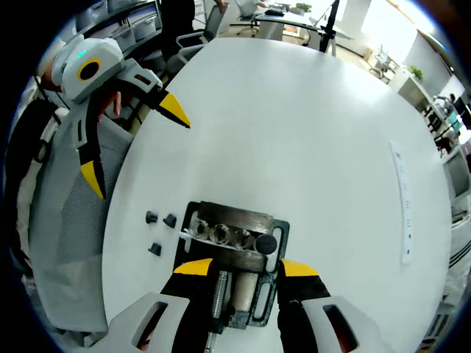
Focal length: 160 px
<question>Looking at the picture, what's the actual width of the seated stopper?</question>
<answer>Approximately 0.019 metres</answer>
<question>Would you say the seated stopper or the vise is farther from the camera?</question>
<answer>The vise</answer>
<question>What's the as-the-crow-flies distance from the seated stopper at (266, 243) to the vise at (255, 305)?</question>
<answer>Approximately 0.099 metres</answer>
